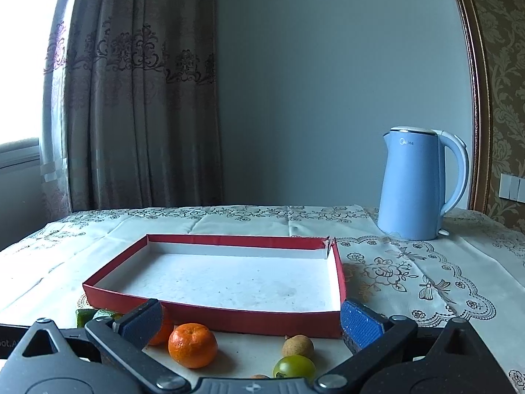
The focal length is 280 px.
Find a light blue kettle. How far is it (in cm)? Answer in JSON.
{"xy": [417, 185], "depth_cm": 47.7}
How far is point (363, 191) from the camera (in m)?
1.16
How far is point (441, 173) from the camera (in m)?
0.46
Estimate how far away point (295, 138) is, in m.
1.23
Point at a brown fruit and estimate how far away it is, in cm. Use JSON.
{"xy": [298, 346], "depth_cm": 22.2}
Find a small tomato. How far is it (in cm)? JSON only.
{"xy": [294, 368], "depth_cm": 19.4}
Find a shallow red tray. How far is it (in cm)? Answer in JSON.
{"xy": [196, 316], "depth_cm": 27.0}
